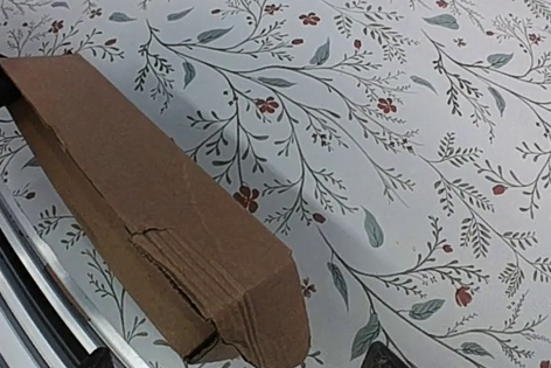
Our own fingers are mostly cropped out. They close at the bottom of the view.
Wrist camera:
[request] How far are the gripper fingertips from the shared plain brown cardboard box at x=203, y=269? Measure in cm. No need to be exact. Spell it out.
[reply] Four centimetres
